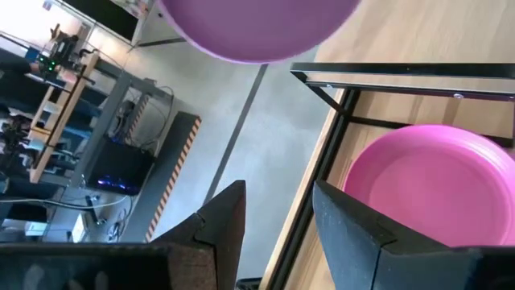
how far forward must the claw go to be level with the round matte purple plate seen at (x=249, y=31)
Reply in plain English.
The gripper's remaining advance to be level with the round matte purple plate seen at (x=249, y=31) is 15.5 centimetres.
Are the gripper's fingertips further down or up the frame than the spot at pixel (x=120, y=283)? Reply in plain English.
In the frame, the gripper's fingertips appear further up.
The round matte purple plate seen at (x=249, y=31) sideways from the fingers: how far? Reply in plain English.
Taken left-right from the claw, the round matte purple plate seen at (x=249, y=31) is located 1.9 centimetres left.
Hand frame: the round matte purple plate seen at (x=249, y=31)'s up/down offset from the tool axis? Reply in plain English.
The gripper's vertical error to the round matte purple plate seen at (x=249, y=31), expressed in its own frame, is 7.3 centimetres up.
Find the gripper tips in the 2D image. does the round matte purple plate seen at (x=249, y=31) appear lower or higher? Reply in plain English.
The round matte purple plate seen at (x=249, y=31) is higher in the 2D image.
